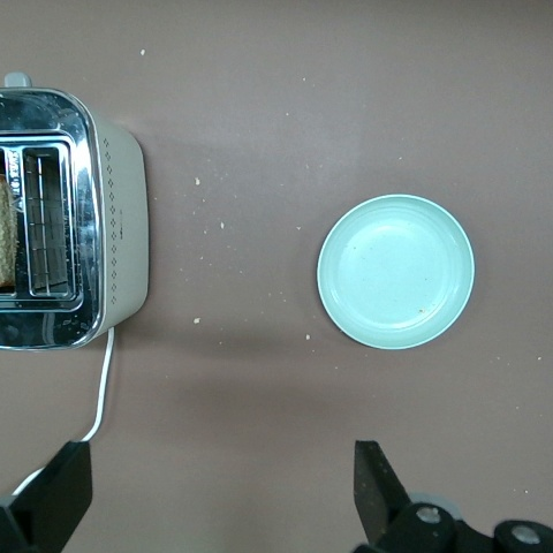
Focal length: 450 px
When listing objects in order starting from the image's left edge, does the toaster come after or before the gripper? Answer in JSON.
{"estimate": "before"}
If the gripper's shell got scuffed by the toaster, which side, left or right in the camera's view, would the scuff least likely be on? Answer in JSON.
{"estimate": "right"}
